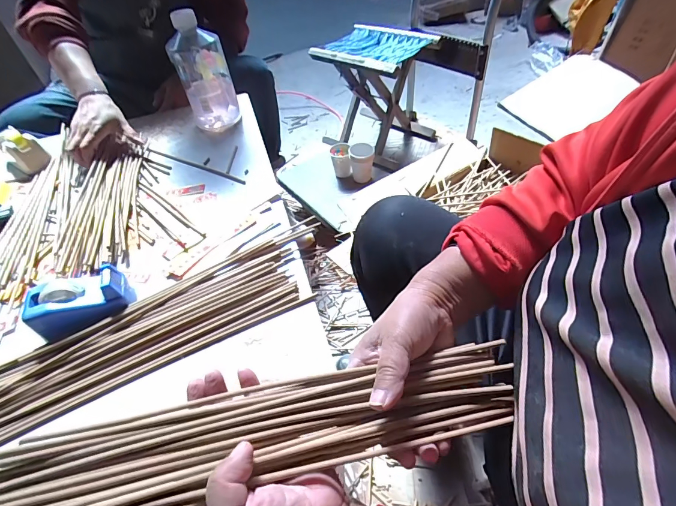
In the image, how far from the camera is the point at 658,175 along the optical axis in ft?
0.61

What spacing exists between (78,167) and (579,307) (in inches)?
30.89

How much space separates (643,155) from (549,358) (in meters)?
0.12

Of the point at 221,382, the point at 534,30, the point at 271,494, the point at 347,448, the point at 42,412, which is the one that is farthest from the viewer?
the point at 534,30

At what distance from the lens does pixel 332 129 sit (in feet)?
5.03

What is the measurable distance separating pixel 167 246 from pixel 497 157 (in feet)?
2.49

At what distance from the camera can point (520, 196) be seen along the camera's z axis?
333 mm

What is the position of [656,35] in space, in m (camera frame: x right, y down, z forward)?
(1.074, -0.736, 1.241)

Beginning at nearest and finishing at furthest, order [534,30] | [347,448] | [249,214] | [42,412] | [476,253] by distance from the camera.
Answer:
[347,448], [476,253], [42,412], [249,214], [534,30]

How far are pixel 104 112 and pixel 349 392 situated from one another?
2.250 ft

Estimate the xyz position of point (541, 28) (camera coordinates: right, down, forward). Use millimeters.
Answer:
(1052, -1160, 1899)

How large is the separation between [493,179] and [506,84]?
994 mm

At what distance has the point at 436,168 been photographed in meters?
0.88

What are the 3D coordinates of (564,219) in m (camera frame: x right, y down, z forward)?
(0.186, -0.028, 0.303)

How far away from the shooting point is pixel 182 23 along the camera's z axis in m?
0.65

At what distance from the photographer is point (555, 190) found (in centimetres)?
32.0

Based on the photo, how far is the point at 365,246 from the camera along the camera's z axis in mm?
517

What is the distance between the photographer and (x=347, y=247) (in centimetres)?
77.7

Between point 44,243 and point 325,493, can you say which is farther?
point 44,243

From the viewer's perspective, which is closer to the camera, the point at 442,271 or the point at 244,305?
the point at 442,271

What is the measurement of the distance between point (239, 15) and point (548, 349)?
43.53 inches

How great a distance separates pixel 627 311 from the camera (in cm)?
18.3

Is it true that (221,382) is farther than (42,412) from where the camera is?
No
